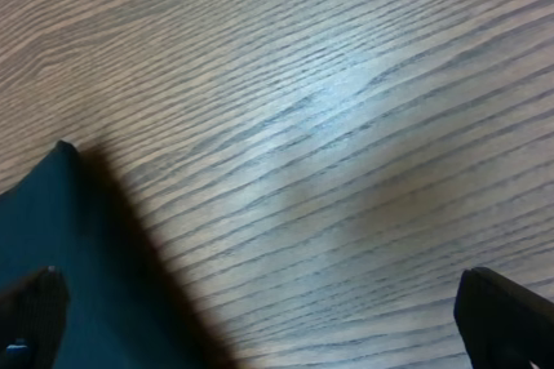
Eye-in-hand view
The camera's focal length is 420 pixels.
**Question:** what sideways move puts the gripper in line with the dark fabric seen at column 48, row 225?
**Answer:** left: 11.0 centimetres

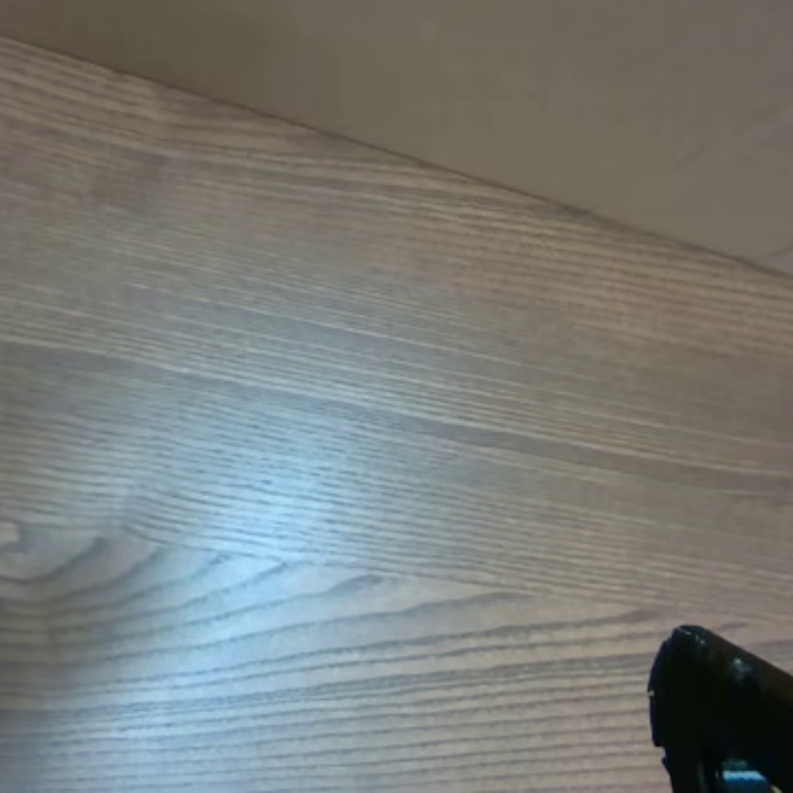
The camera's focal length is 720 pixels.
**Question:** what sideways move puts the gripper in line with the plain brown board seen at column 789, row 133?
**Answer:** right: 24.7 centimetres

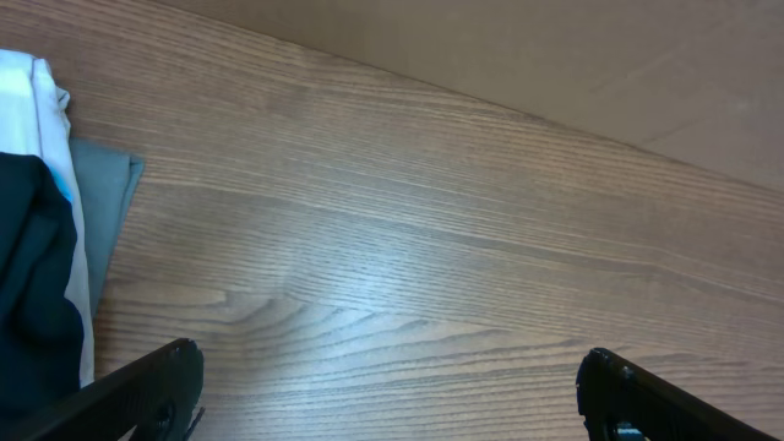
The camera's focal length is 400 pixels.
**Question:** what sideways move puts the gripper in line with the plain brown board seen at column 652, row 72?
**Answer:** right: 24.5 centimetres

